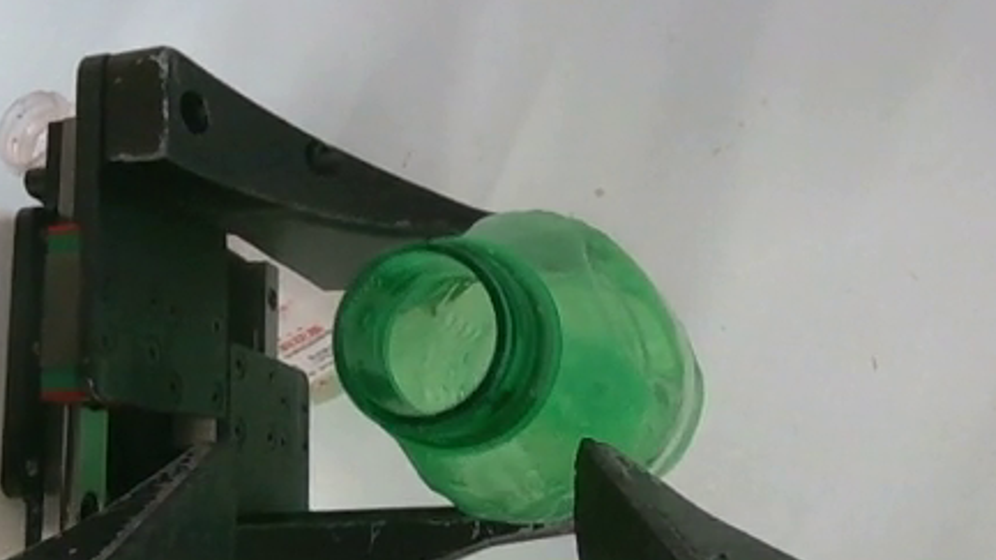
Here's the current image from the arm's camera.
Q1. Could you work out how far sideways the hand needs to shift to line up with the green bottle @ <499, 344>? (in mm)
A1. right: 14

